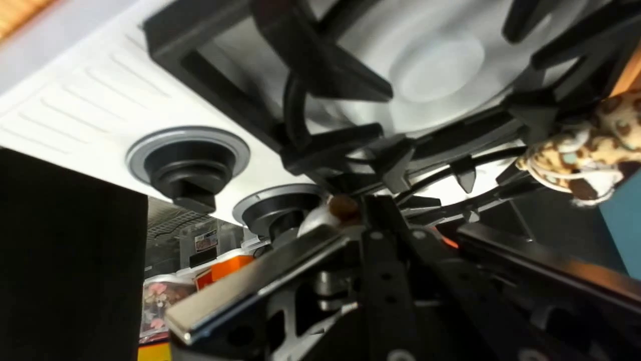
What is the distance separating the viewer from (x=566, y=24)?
0.403 ft

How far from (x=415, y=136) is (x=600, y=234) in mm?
225

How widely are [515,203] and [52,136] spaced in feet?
1.127

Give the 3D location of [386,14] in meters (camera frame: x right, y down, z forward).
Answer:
(0.019, -0.047, 0.104)

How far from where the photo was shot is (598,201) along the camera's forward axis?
0.172 meters

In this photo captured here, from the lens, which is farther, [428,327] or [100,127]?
[100,127]

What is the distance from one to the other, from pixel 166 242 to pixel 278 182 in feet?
4.843

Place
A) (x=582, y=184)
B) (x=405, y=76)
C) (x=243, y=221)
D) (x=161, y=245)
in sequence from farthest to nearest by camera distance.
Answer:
1. (x=161, y=245)
2. (x=243, y=221)
3. (x=582, y=184)
4. (x=405, y=76)

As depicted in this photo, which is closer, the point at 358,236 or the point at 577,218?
the point at 358,236

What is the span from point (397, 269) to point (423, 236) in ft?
0.097

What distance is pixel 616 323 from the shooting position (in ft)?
0.299

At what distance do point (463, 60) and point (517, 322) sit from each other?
8.9cm

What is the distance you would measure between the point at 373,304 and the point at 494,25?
0.095 meters

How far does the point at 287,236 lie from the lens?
205 mm

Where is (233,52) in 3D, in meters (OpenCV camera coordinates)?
(-0.026, -0.038, 0.110)

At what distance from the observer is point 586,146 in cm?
16.3

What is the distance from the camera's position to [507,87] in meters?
0.150

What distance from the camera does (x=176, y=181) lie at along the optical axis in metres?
0.143

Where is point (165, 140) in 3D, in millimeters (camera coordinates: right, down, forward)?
(-57, -15, 136)

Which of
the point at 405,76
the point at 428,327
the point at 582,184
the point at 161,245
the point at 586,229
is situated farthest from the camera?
the point at 161,245

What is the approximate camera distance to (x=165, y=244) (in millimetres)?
1512

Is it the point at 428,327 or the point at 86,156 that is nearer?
the point at 428,327

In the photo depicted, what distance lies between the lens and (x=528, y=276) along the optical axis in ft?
0.359
